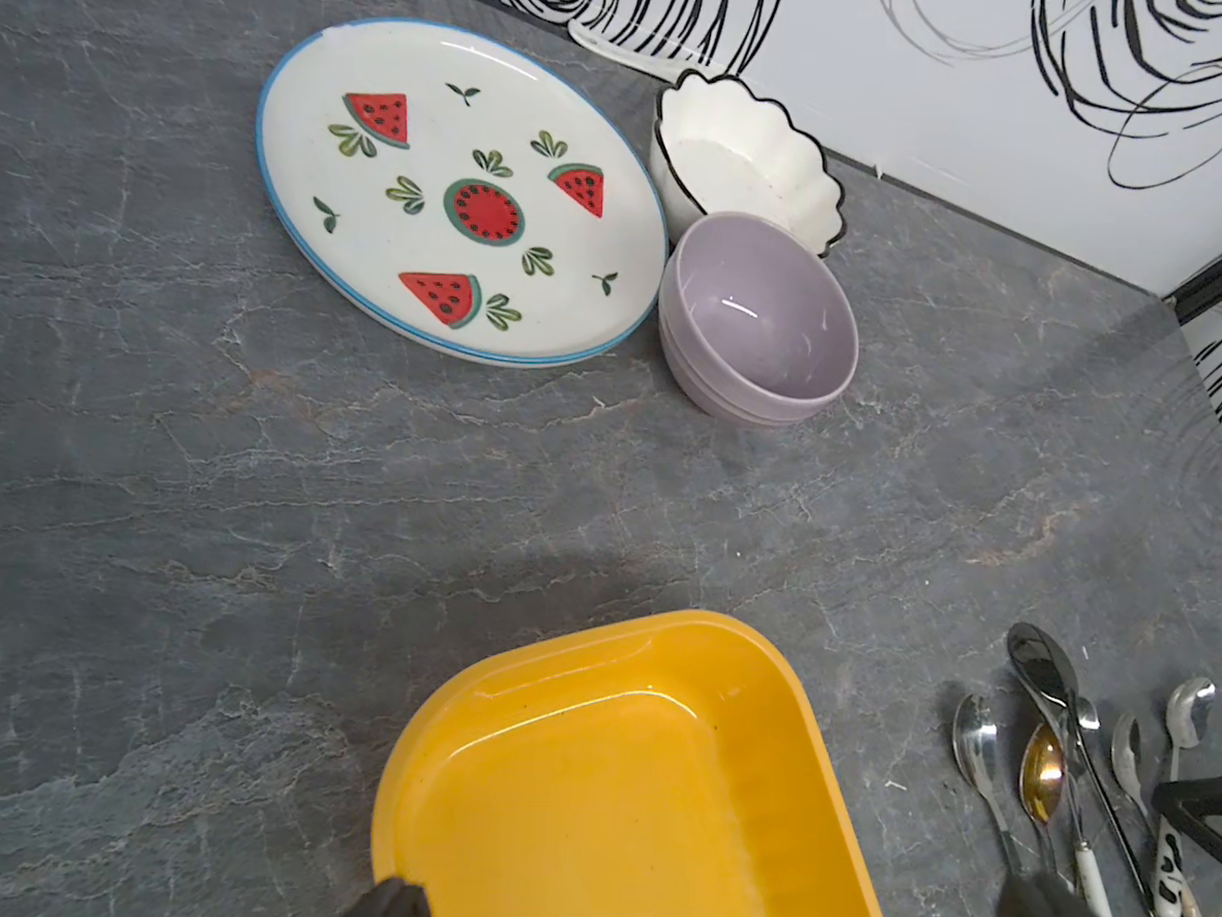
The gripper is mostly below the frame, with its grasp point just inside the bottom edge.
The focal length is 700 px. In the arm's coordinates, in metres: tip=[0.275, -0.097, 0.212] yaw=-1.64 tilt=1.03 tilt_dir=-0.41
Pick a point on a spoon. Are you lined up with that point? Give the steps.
Spoon: pixel (977, 731)
Going straight down, the gripper lands at: (448, 898)
Gap right in the picture ≈ 0.281 m
Gap up in the picture ≈ 0.078 m
Picture right, in the arm's axes = (cos(yaw), sin(yaw)) = (cos(-1.64), sin(-1.64)) = (-0.069, -0.998)
Picture up, in the arm's axes = (-sin(yaw), cos(yaw)) = (0.998, -0.069)
Move = gap right × picture right + gap up × picture up = 0.281 × (-0.069, -0.998) + 0.078 × (0.998, -0.069) = (0.058, -0.286) m
Target = tip + move = (0.275, -0.097) + (0.058, -0.286) = (0.333, -0.383) m
Length of the move = √(0.058² + (-0.286)²) = 0.292 m
Lined up (within 0.02 m)? 0.292 ≥ 0.02, so no
